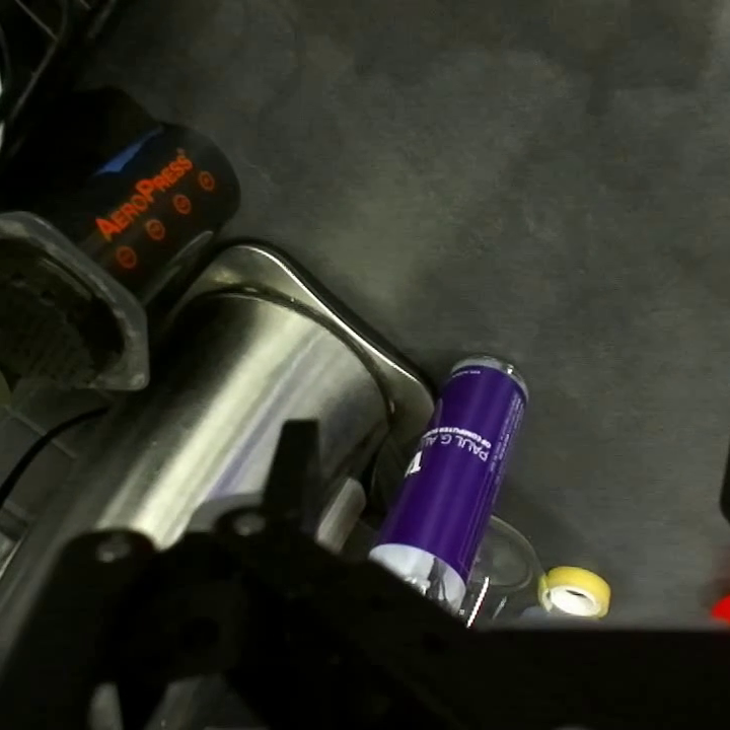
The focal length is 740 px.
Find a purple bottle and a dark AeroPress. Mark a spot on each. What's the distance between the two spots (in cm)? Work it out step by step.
Purple bottle: at (454, 466), depth ≈ 36.3 cm
Dark AeroPress: at (143, 209), depth ≈ 35.2 cm
Difference across the image ≈ 19.3 cm
Depth difference = 36.3 - 35.2 = 1.1 cm
Total distance = √(difference across the image² + depth difference²) = √(19.3² + 1.1²) = 19.3 cm
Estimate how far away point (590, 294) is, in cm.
36.9
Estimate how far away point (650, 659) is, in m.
0.09
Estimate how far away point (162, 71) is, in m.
0.38
